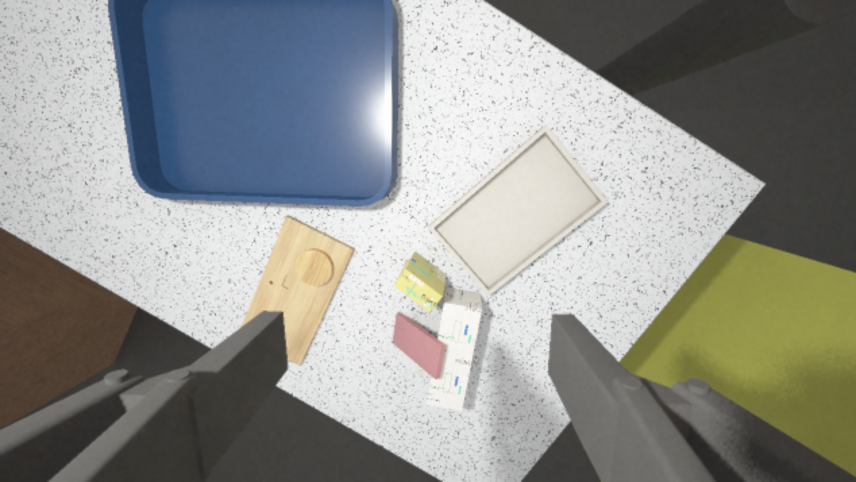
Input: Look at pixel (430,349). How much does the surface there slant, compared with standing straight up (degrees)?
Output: 42 deg.
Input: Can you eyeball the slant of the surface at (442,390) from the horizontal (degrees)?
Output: 0 deg.
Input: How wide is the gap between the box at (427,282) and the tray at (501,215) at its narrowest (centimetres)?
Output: 2.5 centimeters.
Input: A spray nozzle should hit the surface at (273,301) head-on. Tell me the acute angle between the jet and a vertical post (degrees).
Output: 0 deg.
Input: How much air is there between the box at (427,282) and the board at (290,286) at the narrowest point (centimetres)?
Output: 6.6 centimeters.
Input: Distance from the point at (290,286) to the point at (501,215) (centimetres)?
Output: 28.2 centimeters.
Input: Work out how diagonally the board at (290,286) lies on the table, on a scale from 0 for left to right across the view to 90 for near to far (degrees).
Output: 64 deg.
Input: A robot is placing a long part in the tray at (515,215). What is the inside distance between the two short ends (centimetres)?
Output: 16.4 centimeters.
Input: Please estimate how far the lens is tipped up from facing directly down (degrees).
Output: 13 deg.
